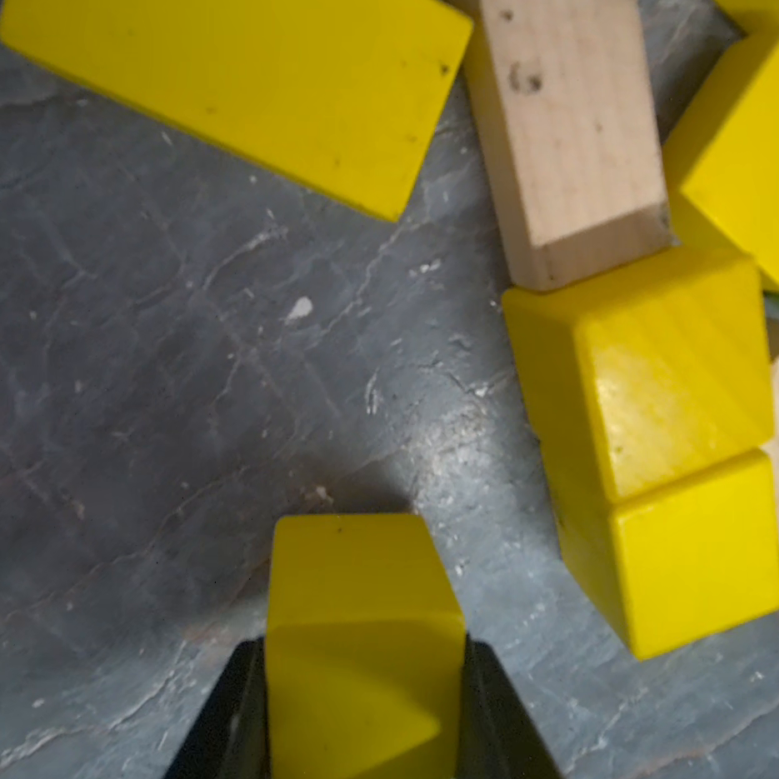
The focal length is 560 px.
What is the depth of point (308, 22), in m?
0.08
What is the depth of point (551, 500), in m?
0.11
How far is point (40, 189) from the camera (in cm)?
9.1
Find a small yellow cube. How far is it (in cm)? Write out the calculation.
Pixel: (365, 640)
Endpoints: (265, 657), (464, 649)
Span in pixels = √((464 − 265)² + (657 − 649)²) = 199 px
Real span ≈ 3.0 cm
Distance from the camera = focal length × real span ÷ span in pixels = 560 × 3.0 ÷ 199 = 8.4 cm
